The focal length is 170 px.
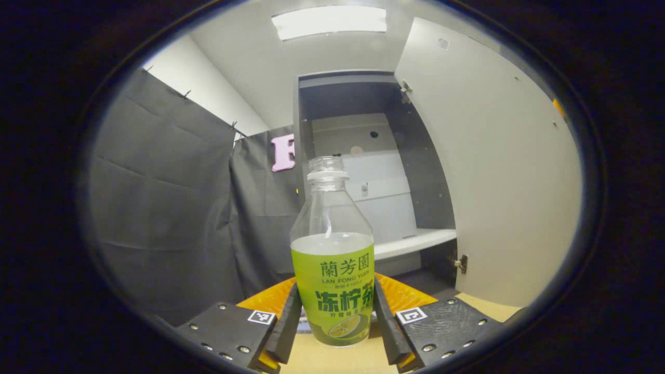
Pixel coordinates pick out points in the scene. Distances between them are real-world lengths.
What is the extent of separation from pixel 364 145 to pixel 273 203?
0.594 m

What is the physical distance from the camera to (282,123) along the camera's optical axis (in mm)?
2290

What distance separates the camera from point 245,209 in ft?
2.728

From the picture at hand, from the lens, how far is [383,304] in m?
0.077

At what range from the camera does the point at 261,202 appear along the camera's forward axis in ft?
2.820

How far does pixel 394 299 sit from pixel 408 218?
0.501 m

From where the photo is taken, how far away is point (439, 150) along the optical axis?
32.6 cm

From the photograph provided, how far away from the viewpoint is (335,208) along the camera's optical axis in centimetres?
10.0

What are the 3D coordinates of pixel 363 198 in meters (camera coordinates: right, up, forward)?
(0.108, -0.039, 0.552)

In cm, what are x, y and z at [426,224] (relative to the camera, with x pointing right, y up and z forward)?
(30.0, -13.0, 45.1)

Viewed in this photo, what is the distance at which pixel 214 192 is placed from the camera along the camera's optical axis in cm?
75.6

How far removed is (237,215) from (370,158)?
30.93 inches

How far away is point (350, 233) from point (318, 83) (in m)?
0.508

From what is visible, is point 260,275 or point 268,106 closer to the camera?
point 260,275

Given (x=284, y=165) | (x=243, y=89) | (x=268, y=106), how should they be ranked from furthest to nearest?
1. (x=268, y=106)
2. (x=243, y=89)
3. (x=284, y=165)

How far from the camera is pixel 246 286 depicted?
2.218ft

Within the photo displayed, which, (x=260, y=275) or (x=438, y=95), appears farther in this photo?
(x=260, y=275)

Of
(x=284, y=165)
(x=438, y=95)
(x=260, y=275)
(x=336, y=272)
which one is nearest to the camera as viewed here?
(x=336, y=272)

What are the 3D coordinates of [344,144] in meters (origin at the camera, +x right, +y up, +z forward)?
(0.048, 0.194, 0.606)

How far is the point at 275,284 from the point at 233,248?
1.062 feet

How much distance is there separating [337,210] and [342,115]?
0.647 metres

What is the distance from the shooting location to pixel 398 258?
502mm

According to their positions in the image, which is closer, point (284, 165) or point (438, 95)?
point (438, 95)
